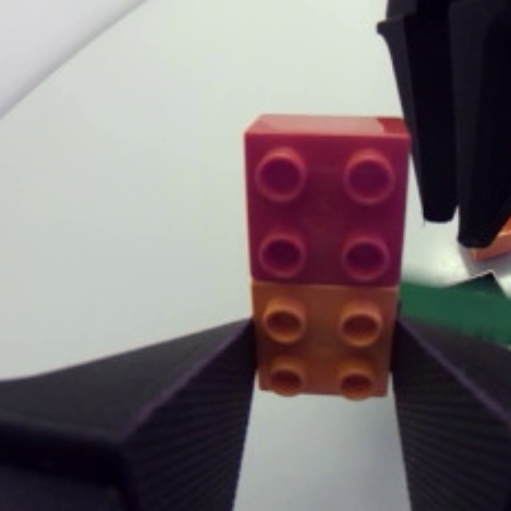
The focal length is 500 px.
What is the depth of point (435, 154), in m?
0.185
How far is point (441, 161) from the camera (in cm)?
18.7
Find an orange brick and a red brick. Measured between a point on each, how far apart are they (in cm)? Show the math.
Orange brick: pixel (325, 343), depth ~ 10.5 cm
Red brick: pixel (325, 202), depth ~ 9.7 cm
Difference in the image plane ~ 3.0 cm
Depth difference = 10.5 - 9.7 = 0.8 cm
Total distance = sqrt(difference in the image plane**2 + depth difference**2) = sqrt(3.0**2 + 0.8**2) = 3.1 cm
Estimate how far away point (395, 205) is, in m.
0.096
